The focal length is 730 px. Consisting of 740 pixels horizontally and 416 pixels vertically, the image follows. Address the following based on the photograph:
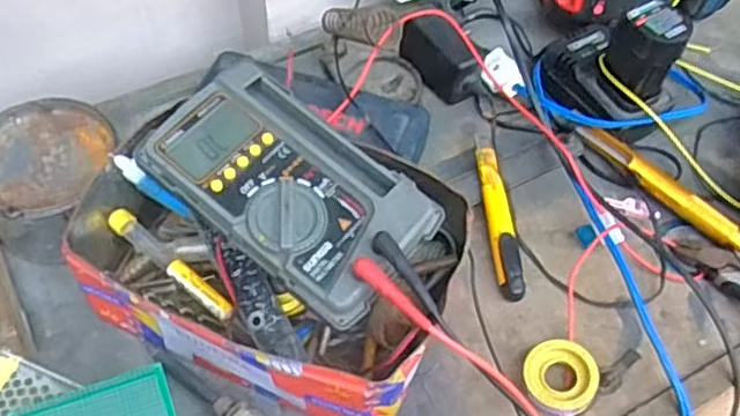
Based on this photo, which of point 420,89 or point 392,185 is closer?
point 392,185

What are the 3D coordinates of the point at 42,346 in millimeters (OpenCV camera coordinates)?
(-218, 92, 489)

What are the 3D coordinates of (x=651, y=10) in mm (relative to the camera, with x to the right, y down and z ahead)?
(210, -147, 549)

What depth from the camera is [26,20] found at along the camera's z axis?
2.060ft

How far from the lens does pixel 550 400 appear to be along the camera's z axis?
464mm

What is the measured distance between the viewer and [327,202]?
0.442 m

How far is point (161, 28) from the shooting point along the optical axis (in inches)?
27.47

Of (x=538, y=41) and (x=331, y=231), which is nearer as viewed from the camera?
(x=331, y=231)

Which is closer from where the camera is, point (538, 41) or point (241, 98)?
point (241, 98)

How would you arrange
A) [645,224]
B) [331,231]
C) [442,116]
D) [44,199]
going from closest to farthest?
[331,231] → [44,199] → [645,224] → [442,116]

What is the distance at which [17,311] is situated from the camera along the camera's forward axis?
49.3cm

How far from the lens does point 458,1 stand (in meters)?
0.661

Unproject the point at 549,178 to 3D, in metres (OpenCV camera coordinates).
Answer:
(0.142, -0.023, 0.582)

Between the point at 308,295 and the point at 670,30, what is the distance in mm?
335

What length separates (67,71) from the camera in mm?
679

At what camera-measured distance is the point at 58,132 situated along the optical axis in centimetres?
53.1

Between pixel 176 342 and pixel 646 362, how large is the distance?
31.5cm

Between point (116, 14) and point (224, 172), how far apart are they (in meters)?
0.308

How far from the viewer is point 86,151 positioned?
525 millimetres

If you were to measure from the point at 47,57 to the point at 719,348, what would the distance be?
0.597m

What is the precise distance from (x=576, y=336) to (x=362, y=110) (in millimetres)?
228

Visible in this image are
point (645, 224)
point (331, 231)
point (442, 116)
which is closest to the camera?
point (331, 231)

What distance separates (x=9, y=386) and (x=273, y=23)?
38.7cm
